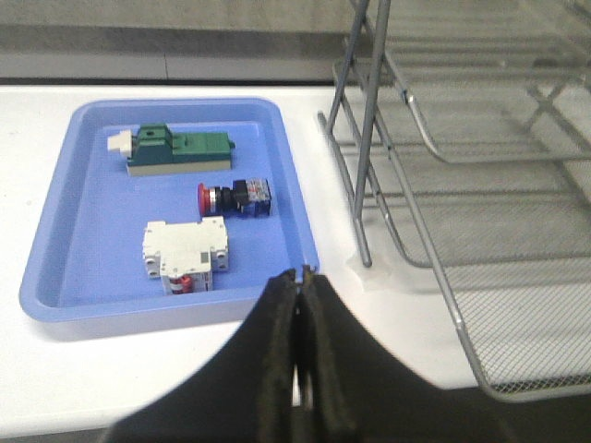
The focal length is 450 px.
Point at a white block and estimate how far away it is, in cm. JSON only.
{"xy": [186, 254], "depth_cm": 41.0}
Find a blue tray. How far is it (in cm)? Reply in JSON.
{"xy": [93, 157], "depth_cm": 54.1}
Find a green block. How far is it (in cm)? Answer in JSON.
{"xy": [180, 150], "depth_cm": 51.9}
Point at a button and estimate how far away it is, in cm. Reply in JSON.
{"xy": [235, 196], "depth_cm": 47.9}
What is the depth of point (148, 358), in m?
0.380
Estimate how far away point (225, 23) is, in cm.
63.3
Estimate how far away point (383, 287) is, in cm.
45.4
